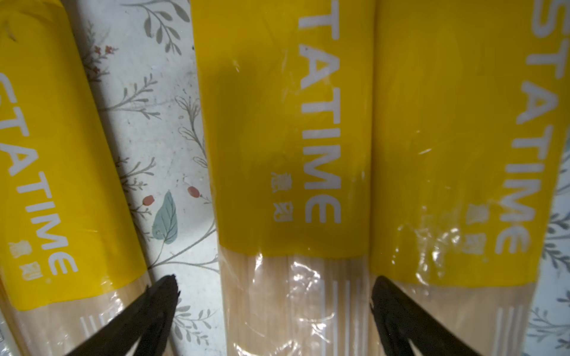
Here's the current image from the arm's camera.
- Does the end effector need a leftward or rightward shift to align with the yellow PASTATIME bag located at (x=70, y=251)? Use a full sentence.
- From the hand's current position, the yellow PASTATIME bag located at (x=70, y=251) is to the left.
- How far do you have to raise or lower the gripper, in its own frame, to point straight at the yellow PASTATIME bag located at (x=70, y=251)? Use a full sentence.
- Viewed through the wrist-mounted camera, the yellow PASTATIME bag located at (x=70, y=251) is displaced vertically from the gripper's boresight by 0.004 m up.
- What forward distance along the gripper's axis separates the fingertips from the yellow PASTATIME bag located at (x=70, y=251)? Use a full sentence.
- Along the tool axis, the yellow PASTATIME bag located at (x=70, y=251) sits beyond the tool tip by 0.018 m.
